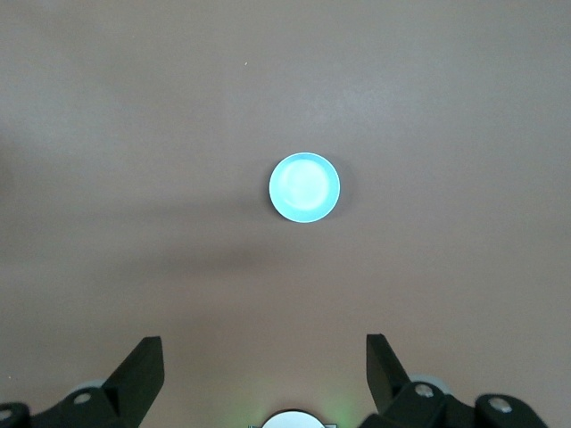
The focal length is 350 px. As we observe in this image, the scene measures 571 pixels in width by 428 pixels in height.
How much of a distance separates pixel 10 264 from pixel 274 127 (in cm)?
57.0

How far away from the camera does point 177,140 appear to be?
607 millimetres

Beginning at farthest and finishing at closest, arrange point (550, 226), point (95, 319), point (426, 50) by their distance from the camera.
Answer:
1. point (95, 319)
2. point (550, 226)
3. point (426, 50)

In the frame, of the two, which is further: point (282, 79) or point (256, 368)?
point (256, 368)

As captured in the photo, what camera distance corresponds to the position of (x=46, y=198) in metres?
0.630

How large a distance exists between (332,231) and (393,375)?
0.528m

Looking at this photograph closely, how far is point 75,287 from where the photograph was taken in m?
0.665

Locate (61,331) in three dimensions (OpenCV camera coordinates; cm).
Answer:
(-45.4, 23.2, 68.4)

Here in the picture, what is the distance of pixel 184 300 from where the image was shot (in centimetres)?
66.9

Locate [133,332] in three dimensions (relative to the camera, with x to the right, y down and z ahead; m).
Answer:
(-0.308, 0.233, 0.683)

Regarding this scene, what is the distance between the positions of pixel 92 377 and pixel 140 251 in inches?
11.85

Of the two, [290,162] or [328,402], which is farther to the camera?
[328,402]

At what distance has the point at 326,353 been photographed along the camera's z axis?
2.274 feet

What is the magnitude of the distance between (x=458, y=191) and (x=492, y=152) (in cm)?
8.9

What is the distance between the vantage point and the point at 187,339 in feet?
2.256

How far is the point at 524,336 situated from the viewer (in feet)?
2.225

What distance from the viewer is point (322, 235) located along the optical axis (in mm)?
642

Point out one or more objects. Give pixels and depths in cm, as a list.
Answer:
- blue bowl (304,187): 61.6 cm
